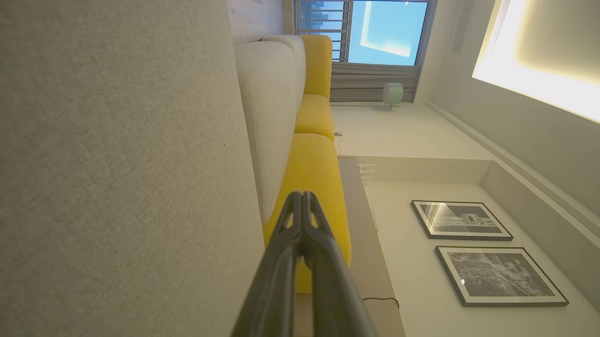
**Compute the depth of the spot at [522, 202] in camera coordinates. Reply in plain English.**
The spot at [522, 202] lies at roughly 162.7 cm from the camera.

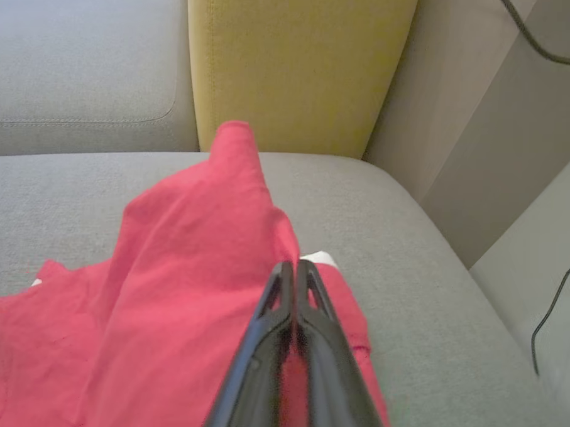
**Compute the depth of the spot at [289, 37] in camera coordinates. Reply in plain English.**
The spot at [289, 37] lies at roughly 40.5 cm from the camera.

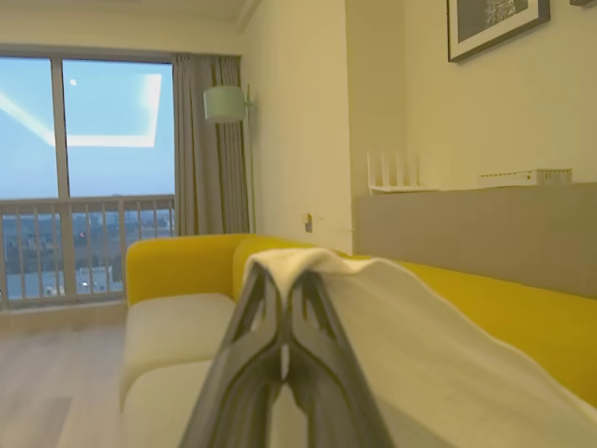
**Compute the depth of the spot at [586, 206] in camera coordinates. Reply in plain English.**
The spot at [586, 206] lies at roughly 89.9 cm from the camera.

